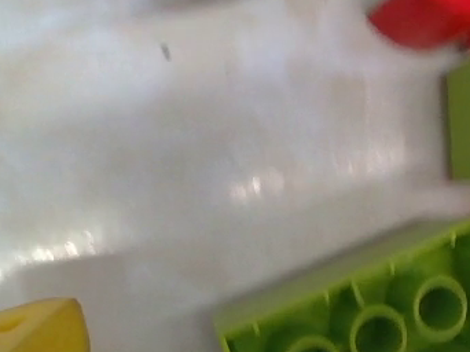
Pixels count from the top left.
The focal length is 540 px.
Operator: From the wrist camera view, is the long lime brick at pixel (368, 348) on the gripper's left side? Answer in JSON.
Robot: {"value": false}
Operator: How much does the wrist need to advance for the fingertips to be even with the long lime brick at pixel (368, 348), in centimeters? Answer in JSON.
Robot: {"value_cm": 2.0}
